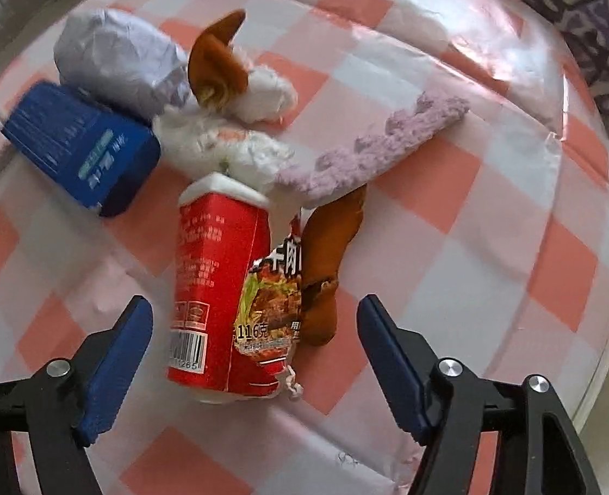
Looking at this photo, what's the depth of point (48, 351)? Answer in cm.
15.5 centimeters, roughly.

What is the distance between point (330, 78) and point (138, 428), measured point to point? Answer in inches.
I get 9.6 inches.

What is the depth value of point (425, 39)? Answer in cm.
Around 21.2 centimeters.

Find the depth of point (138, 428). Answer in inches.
That's 5.7 inches.

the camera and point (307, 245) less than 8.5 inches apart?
Yes.

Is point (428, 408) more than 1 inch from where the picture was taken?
Yes.

